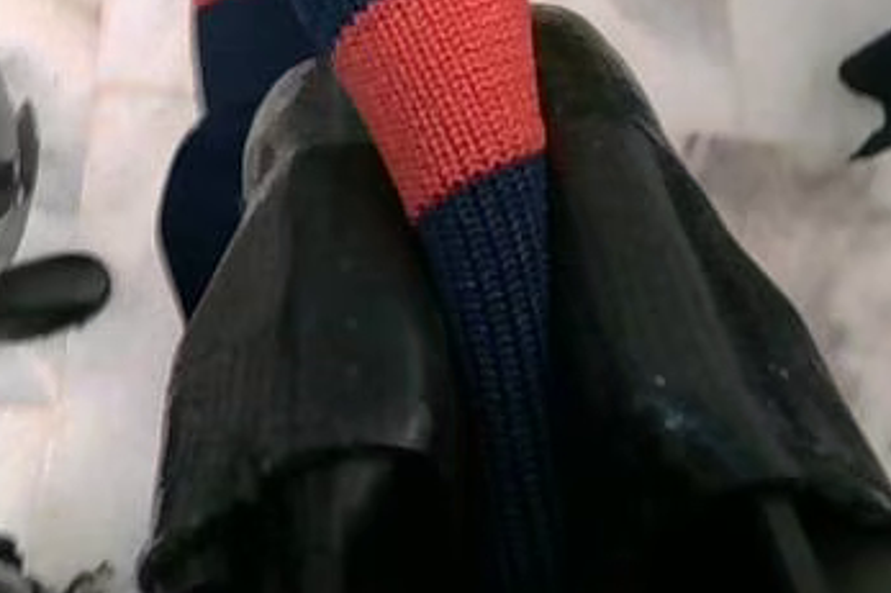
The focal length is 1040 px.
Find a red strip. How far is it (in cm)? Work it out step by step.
Pixel: (435, 62)
Opposite edges: (368, 121), (530, 39)
Size in pixels = √((530 − 368)² + (121 − 39)²) = 182 px
Actual size ≈ 1.2 cm
Distance from the camera = focal length × actual size / size in pixels = 1040 × 1.2 / 182 = 6.9 cm
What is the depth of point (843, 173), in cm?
104.6
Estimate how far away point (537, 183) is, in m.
0.06
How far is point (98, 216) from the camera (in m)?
0.95
